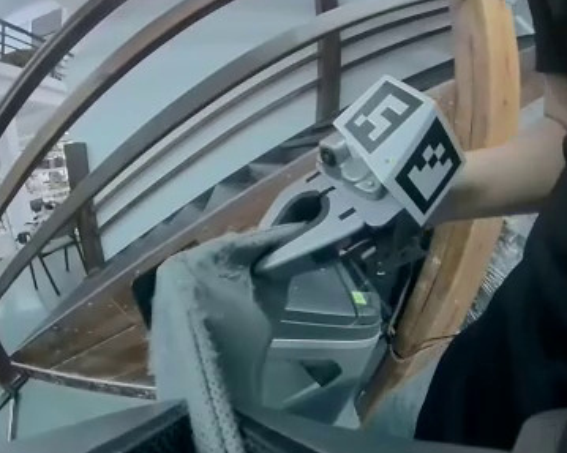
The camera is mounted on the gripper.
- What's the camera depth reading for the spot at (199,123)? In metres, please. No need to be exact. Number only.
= 1.8
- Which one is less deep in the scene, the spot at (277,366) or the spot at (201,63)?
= spot at (277,366)
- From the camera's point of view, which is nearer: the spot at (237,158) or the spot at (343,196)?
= spot at (343,196)
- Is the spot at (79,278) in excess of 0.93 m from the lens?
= Yes.
